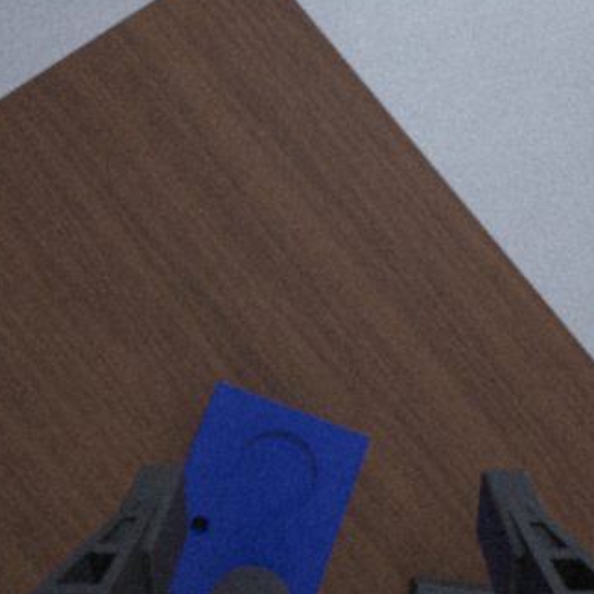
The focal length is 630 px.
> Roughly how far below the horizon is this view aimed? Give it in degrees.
81
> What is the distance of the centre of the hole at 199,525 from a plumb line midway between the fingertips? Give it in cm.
5
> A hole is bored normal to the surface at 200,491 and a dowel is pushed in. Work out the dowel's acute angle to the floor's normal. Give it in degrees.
0
